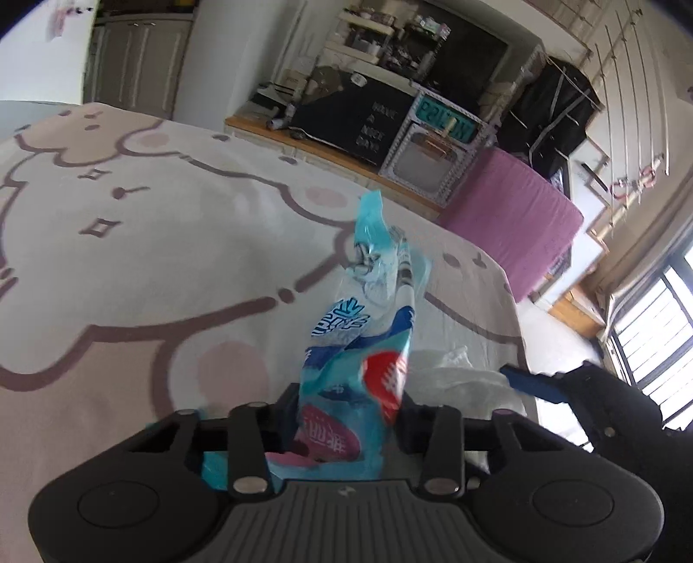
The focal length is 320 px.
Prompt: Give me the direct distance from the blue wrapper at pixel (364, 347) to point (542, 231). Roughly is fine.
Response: 1849 millimetres

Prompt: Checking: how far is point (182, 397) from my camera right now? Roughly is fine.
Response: 157 millimetres

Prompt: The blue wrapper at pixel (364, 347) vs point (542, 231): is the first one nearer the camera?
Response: yes

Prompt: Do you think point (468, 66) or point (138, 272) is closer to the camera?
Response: point (138, 272)

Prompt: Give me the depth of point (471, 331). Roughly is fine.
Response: 287 millimetres

